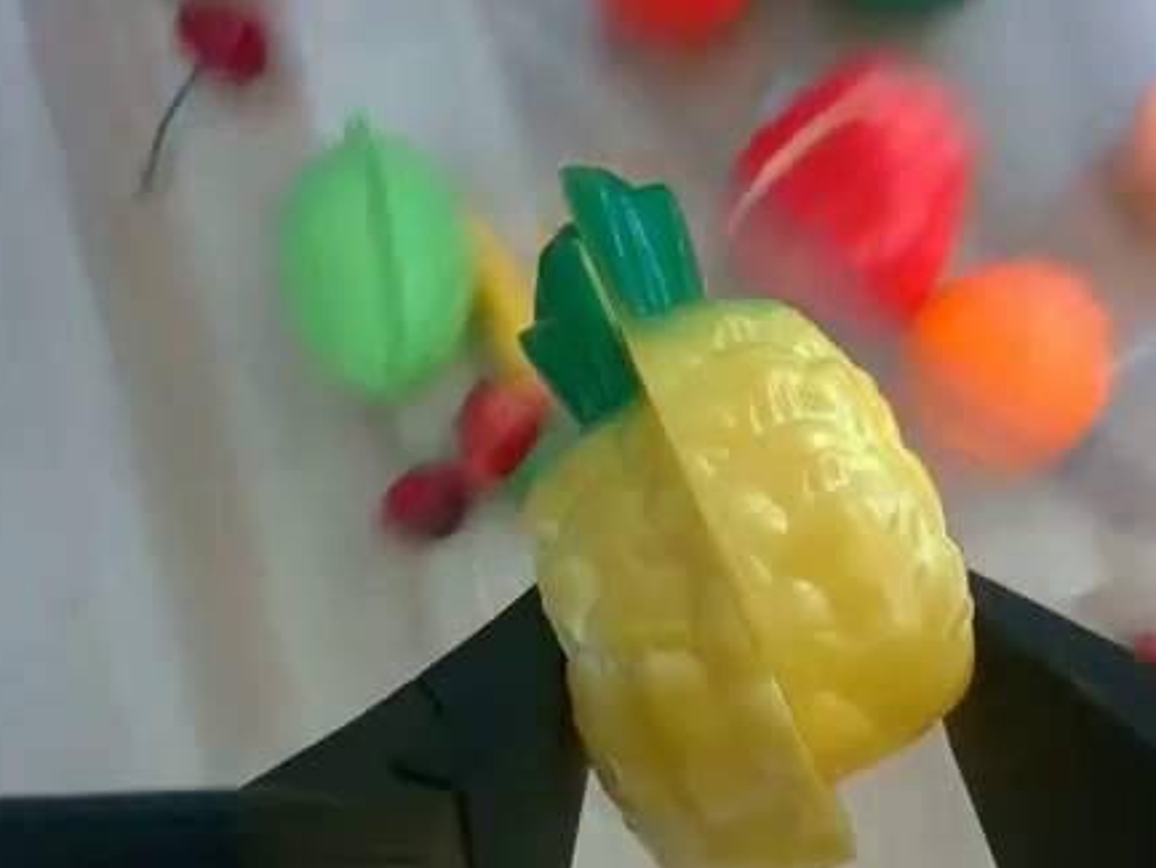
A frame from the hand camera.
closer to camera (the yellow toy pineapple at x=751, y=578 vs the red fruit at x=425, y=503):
The yellow toy pineapple
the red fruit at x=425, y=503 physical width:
2.2 centimeters
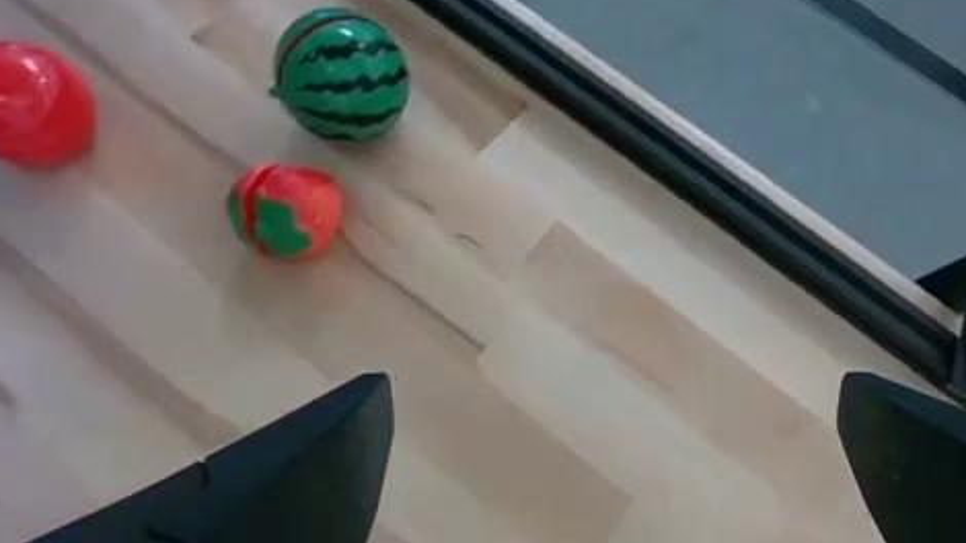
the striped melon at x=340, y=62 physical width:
5.9 centimeters
